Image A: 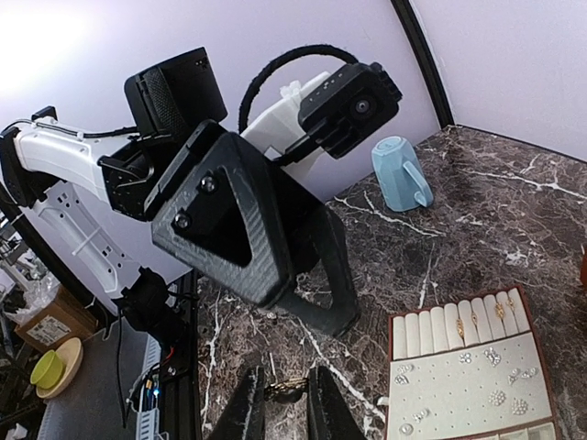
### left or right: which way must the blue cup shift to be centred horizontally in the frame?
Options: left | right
left

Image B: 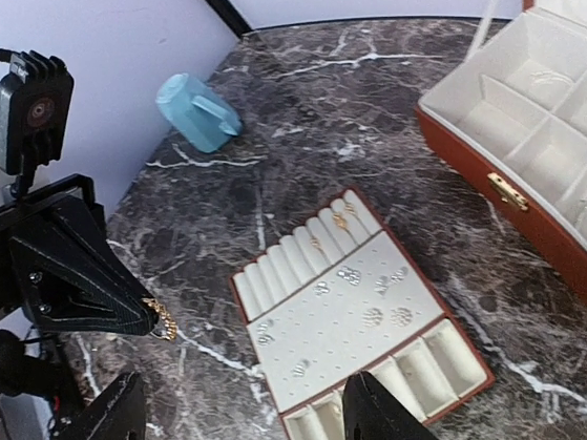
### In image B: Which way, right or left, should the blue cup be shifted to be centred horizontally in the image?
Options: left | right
right

